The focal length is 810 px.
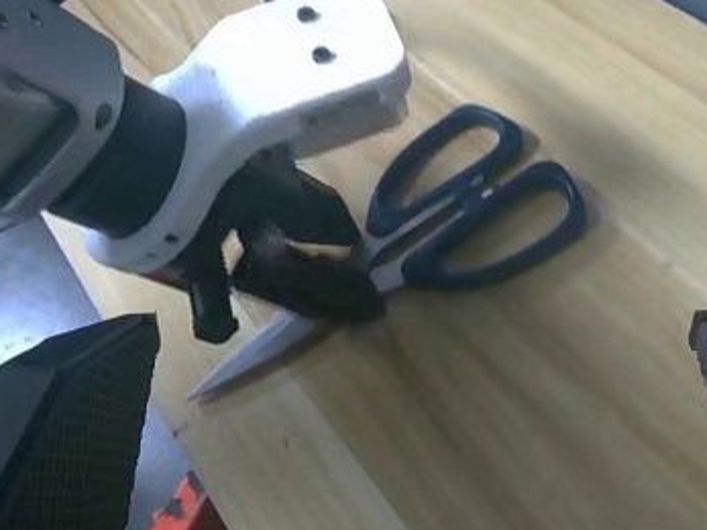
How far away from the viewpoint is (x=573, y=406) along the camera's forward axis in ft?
0.958

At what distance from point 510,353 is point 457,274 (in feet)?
0.127

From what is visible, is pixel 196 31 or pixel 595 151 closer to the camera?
pixel 595 151

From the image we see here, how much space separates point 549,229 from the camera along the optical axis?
32.8cm

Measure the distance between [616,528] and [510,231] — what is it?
0.123 m

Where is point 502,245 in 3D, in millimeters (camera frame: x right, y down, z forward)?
(61, -8, 331)

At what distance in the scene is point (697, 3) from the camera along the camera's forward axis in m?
0.350

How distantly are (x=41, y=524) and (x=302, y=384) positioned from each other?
259mm

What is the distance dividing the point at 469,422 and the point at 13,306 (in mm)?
1145

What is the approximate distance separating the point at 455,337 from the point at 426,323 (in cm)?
1.4

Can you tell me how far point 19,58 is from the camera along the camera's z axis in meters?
0.205

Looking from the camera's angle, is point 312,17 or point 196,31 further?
point 196,31

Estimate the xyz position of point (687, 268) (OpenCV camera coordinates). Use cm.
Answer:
(12.5, 0.1, 30.3)

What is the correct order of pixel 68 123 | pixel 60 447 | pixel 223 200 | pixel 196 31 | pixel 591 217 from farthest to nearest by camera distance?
1. pixel 196 31
2. pixel 591 217
3. pixel 223 200
4. pixel 68 123
5. pixel 60 447

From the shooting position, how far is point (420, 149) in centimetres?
36.3

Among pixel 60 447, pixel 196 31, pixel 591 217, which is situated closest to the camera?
pixel 60 447

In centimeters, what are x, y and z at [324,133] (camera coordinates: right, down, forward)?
(-0.9, -4.2, 25.9)

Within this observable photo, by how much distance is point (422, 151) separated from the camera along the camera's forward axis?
36.4 centimetres

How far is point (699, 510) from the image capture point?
10.39 inches

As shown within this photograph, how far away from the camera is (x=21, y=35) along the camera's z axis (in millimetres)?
210

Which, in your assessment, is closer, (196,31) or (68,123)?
(68,123)

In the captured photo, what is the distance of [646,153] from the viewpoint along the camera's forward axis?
0.331 meters

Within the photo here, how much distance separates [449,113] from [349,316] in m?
0.108
